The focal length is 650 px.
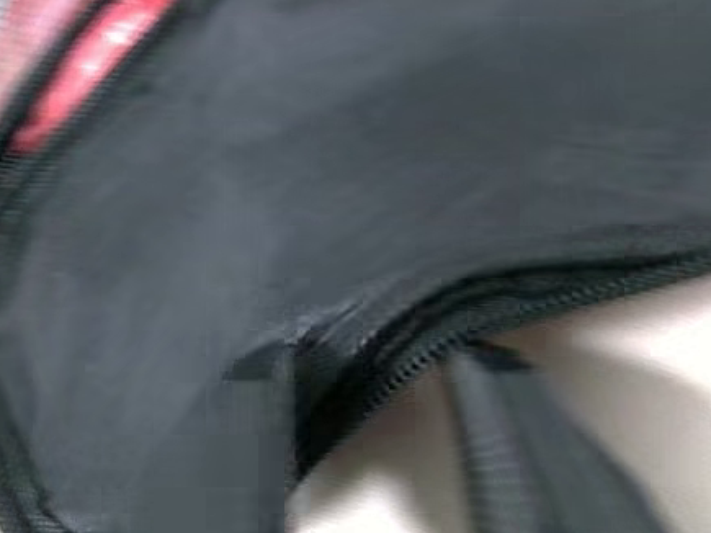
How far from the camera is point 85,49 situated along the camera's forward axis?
184 mm

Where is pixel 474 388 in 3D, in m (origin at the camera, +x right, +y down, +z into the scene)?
(0.015, 0.016, 0.083)

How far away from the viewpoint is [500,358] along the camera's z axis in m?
0.086

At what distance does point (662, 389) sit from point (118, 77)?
0.152 metres

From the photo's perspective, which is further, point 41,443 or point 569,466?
point 41,443

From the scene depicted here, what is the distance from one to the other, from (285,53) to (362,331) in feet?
0.294

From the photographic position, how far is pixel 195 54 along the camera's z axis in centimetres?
17.0

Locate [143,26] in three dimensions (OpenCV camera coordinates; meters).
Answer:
(-0.058, -0.065, 0.175)

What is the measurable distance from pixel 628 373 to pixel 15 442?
133 mm

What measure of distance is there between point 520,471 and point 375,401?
26 millimetres

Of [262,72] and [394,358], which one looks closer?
[394,358]

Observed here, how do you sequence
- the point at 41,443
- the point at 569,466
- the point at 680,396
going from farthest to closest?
the point at 41,443, the point at 680,396, the point at 569,466

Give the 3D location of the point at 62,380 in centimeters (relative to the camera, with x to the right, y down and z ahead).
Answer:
(-7.0, 2.7, 14.7)

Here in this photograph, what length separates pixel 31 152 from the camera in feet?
0.584

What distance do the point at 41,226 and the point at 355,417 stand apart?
0.121 metres

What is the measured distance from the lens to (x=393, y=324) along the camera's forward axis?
95 mm

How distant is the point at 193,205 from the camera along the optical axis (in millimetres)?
153

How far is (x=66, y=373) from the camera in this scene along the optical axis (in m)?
0.148

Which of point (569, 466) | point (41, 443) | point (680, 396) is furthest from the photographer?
point (41, 443)

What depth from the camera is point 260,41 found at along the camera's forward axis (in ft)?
0.538

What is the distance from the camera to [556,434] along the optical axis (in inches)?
2.88
